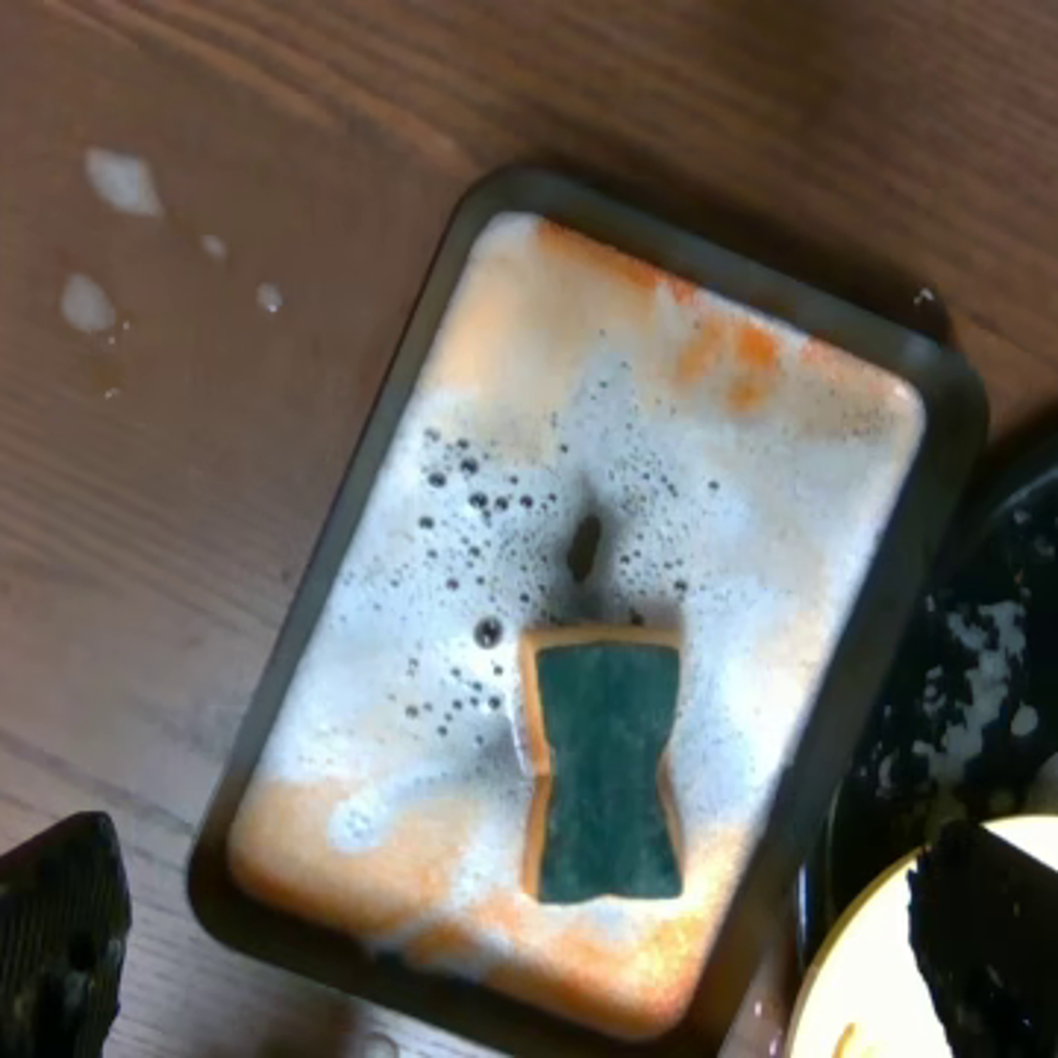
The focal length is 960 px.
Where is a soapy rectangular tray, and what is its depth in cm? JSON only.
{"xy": [465, 1009], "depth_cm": 33.9}
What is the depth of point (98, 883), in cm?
9.1
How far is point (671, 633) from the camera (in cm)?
34.4
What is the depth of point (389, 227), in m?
0.342
